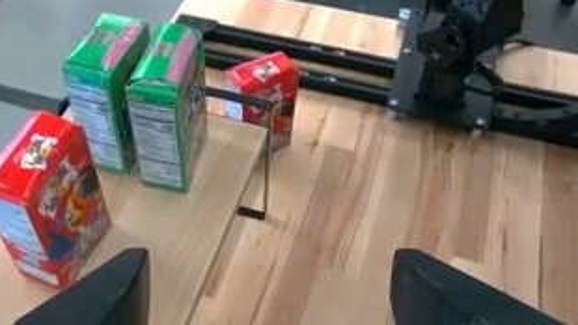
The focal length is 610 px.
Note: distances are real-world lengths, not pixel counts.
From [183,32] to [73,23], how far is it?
6.414 feet

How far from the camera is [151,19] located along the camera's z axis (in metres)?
2.251

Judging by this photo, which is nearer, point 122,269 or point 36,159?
point 122,269

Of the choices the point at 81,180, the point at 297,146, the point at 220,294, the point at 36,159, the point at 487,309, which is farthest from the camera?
the point at 297,146

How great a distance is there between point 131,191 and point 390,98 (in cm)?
39.8

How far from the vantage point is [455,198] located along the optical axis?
723 mm

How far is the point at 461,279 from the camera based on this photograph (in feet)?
0.313

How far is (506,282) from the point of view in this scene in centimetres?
65.4

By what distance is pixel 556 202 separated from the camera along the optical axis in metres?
0.727

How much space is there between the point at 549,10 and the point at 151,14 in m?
1.522

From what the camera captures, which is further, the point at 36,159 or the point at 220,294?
the point at 220,294

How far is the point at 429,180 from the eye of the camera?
0.737m

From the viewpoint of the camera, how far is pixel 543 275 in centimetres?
66.2

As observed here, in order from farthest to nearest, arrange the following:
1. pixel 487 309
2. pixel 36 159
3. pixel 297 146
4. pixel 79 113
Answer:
pixel 297 146
pixel 79 113
pixel 36 159
pixel 487 309

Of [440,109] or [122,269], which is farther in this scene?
[440,109]

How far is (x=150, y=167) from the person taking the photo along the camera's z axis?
0.502 metres

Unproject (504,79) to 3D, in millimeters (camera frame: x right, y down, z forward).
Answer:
(287, -112, 852)

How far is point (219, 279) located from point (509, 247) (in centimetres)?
31.8

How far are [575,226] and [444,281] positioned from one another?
2.235ft

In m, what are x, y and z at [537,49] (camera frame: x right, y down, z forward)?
(0.348, -0.159, 0.898)

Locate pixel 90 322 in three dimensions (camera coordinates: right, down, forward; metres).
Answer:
(-0.025, 0.020, 0.072)

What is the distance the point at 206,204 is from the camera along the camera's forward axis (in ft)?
1.686

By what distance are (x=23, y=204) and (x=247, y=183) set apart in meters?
0.214
